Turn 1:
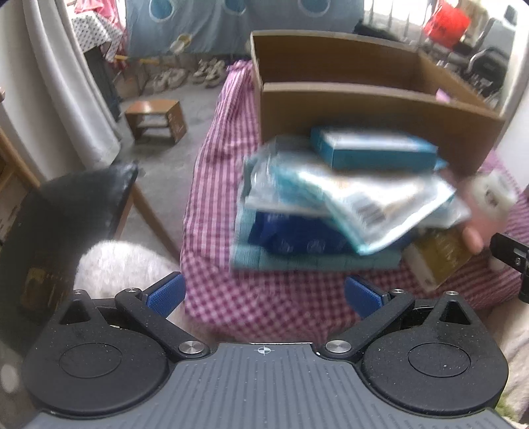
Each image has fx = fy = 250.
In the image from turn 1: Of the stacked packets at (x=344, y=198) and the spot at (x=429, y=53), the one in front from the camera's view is the stacked packets at (x=344, y=198).
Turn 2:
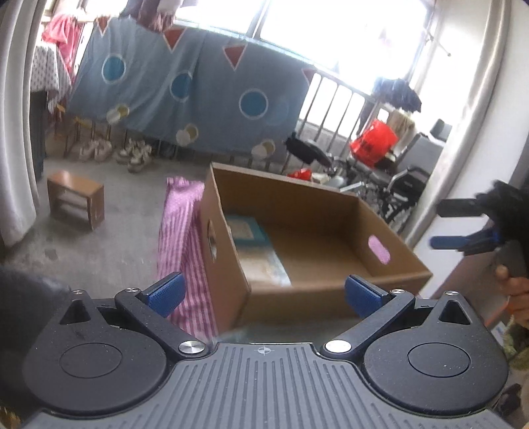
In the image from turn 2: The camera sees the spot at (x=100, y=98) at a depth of 1.349 meters.
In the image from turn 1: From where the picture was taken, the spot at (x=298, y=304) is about 0.216 meters away.
